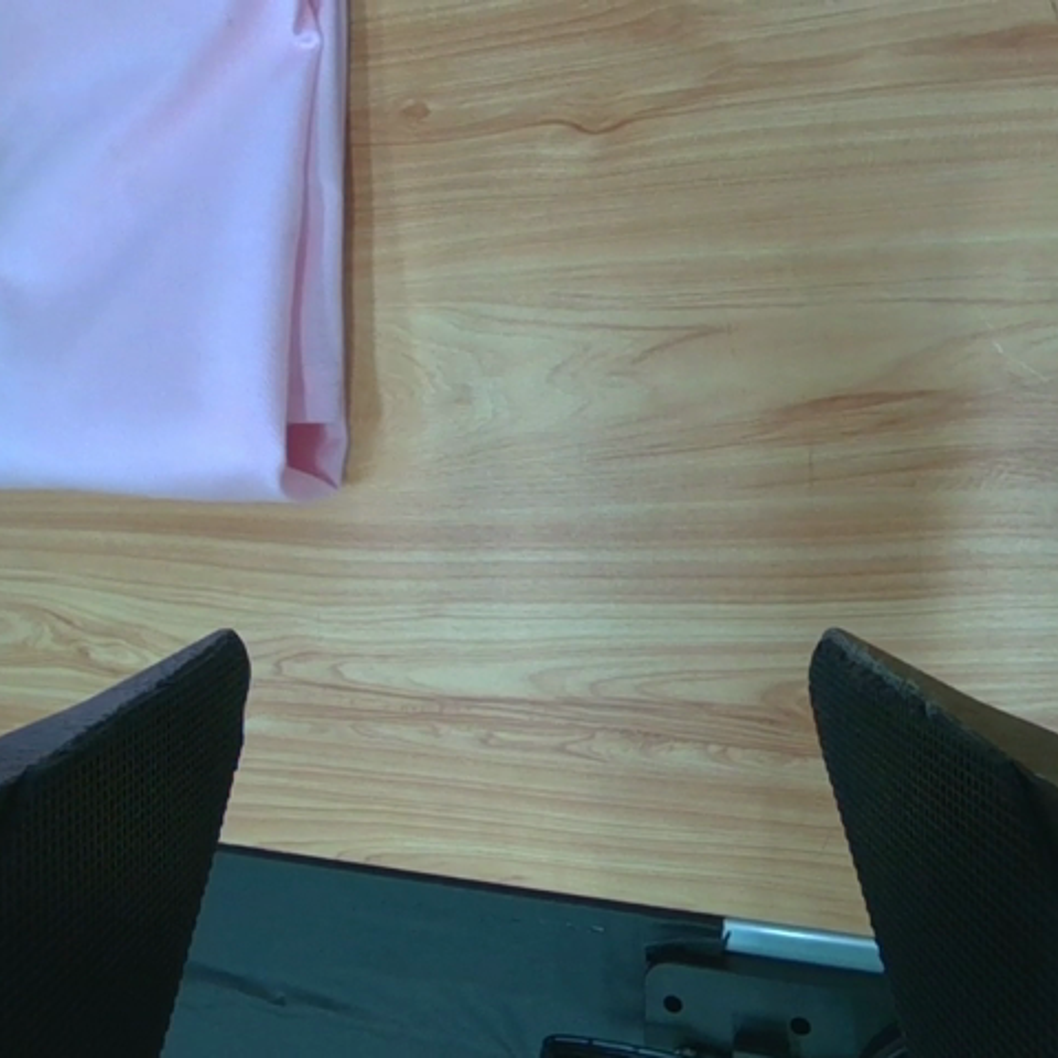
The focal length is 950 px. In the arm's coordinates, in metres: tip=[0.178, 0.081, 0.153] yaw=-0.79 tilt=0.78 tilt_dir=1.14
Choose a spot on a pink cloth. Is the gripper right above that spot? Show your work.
Pink cloth: at (82, 340)
Going straight down, the gripper lands at: (699, 504)
Gap right in the image: about -0.217 m
Gap up in the image: about 0.053 m
Image right, in the arm's axes = (cos(yaw), sin(yaw)) = (cos(-0.79), sin(-0.79)) = (0.704, -0.710)
Image up, in the arm's axes = (-sin(yaw), cos(yaw)) = (0.710, 0.704)
Move = gap right * image right + gap up * image up = -0.217 * (0.704, -0.710) + 0.053 * (0.710, 0.704) = (-0.115, 0.191) m
New position = tip + move = (0.178, 0.081) + (-0.115, 0.191) = (0.063, 0.272) m
Distance to move = sqrt((-0.115)^2 + 0.191^2) = 0.223 m
Lined up (within 0.02 m)? 0.223 >= 0.02, so no
